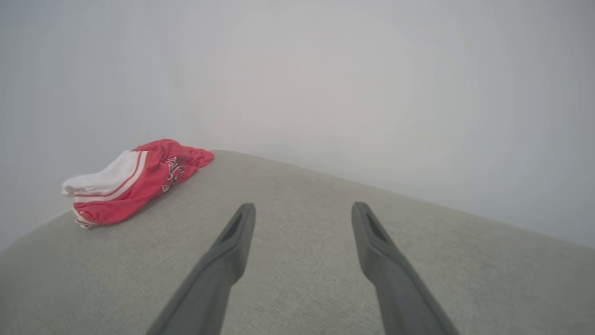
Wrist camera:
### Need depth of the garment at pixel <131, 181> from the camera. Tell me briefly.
Depth: 16.3 inches.

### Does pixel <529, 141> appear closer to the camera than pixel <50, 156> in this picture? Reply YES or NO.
YES

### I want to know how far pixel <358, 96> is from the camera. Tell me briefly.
Around 20.9 inches.

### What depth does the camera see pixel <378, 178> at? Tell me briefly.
The camera is 23.3 inches from pixel <378, 178>.

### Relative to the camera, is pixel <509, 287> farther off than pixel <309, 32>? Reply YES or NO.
NO

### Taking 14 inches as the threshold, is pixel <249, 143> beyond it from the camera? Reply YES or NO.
YES

